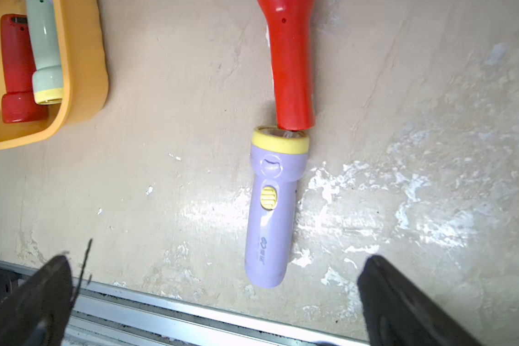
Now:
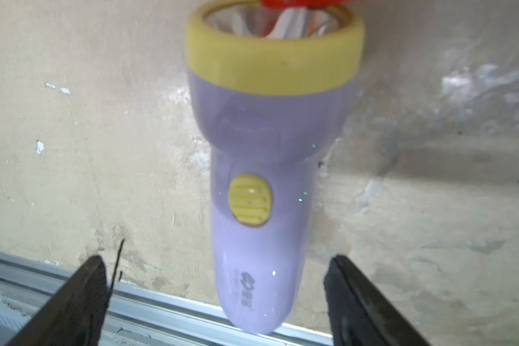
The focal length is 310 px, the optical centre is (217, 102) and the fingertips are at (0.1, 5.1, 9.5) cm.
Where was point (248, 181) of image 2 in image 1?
[269, 188]
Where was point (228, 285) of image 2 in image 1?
[253, 250]
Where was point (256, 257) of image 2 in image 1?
[269, 228]
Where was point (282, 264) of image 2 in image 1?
[280, 235]
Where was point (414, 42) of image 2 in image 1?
[331, 150]
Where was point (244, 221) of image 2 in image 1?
[265, 207]
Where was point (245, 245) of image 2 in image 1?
[264, 221]
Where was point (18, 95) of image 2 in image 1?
[149, 159]
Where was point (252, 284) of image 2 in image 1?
[265, 244]
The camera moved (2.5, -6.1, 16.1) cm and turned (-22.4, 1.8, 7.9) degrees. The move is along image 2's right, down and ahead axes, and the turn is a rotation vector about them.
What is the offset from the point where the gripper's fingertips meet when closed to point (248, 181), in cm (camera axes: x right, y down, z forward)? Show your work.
Match in image 1: (269, 188)
Lens distortion: small, but non-square pixels can throw off triangulation
Depth ≈ 8.8 cm
Right of the camera ≈ 0.9 cm
Down from the camera ≈ 2.1 cm
From the fingertips = (right, down, depth) − fingertips = (0.9, 2.1, 8.8) − (0.1, 5.1, 9.5) = (0.8, -3.0, -0.7) cm
Is that point where the fingertips would close? no
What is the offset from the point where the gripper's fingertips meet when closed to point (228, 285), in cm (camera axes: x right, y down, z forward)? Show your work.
Match in image 1: (253, 250)
Lens distortion: small
With the camera's turn undone = (253, 250) rotated by (22.4, -1.8, -7.9) degrees = (250, 114)
Disparity in y = 114 − 285 = -171 px
Pixels from centre = 114 − 102 = 12 px
Depth = (focal length × move down − pixels from centre × move ahead) / disparity = (310 × (-6.1) − 12 × 16.1) / (-171) = (-1891 − 193.2) / (-171) = -2084.2 / (-171) = 12.2 cm
Right of the camera ≈ 0.4 cm
Down from the camera ≈ 6.7 cm
From the fingertips = (right, down, depth) − fingertips = (0.4, 6.7, 12.2) − (0.1, 5.1, 9.5) = (0.3, 1.6, 2.7) cm
Is that point where the fingertips would close? no
